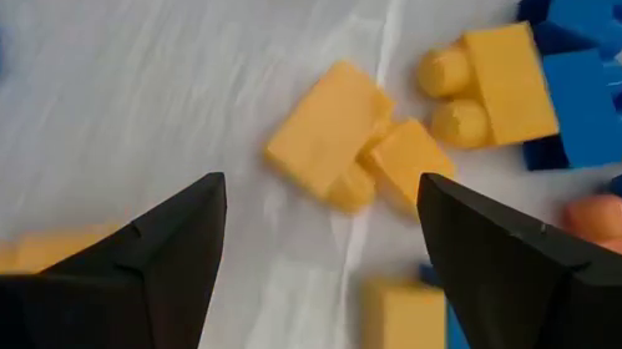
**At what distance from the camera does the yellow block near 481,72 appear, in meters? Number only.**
0.215

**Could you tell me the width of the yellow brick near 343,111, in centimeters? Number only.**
3.7

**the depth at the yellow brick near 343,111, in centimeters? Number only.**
20.0

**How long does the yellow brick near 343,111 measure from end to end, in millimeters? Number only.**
63

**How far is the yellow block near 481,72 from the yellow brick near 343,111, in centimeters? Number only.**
8.1

